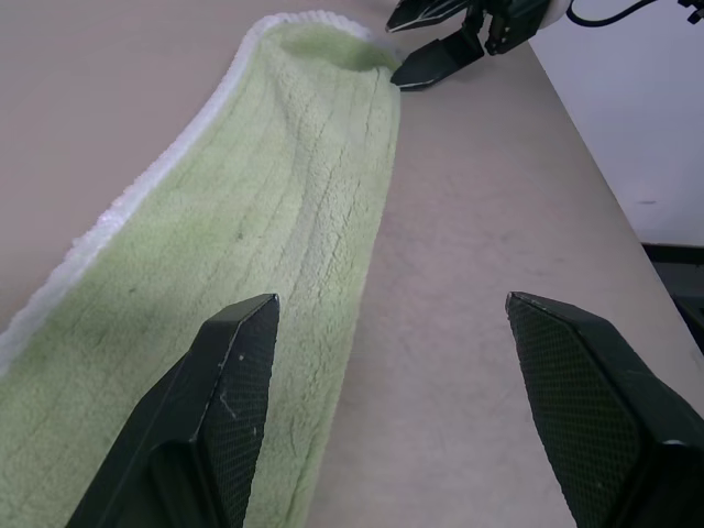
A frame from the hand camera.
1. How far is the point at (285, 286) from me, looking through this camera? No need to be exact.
0.18 m
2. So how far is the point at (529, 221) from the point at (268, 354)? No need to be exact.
0.21 m
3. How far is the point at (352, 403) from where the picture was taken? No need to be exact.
0.17 m
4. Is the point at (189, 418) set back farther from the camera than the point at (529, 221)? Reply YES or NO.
NO
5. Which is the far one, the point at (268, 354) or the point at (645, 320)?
The point at (645, 320)
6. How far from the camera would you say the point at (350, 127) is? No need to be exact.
0.26 m
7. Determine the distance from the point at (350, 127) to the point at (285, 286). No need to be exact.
0.12 m
